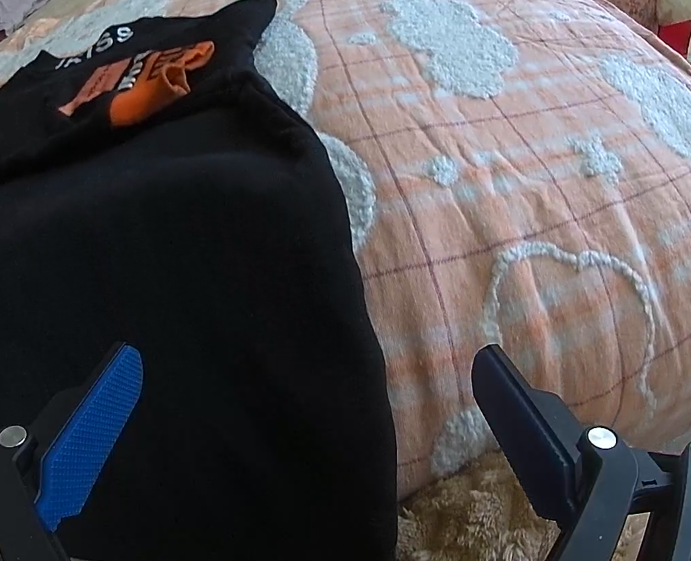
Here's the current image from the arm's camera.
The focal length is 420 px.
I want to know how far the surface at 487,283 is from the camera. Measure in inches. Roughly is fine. 6in
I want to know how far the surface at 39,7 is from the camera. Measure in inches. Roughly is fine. 27in
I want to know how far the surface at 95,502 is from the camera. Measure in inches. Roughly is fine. 5in
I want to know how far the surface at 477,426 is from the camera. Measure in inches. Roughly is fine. 6in
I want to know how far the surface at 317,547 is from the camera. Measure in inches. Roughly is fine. 5in
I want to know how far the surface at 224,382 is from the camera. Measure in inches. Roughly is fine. 6in
